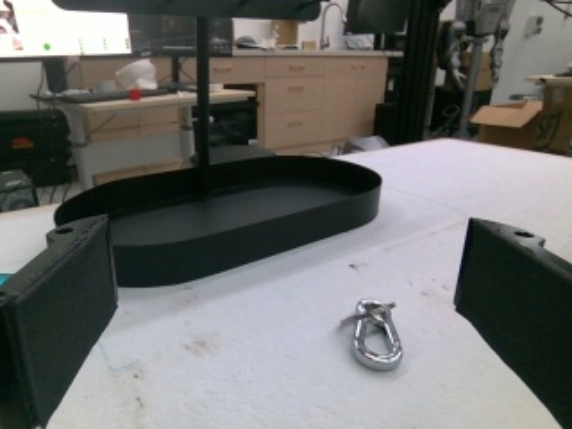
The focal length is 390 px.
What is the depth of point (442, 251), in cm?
29.0
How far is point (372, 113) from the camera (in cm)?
344.5
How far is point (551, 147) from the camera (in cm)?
209.7
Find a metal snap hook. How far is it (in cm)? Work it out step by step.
Pixel: (370, 317)
Edges: (352, 339), (396, 331)
Size in pixels = sqrt((396 - 352)**2 + (339 - 331)**2) = 45 px
Physical size ~ 2.4 cm
Depth = focal length * physical size / size in pixels = 390 * 2.4 / 45 = 20.8 cm
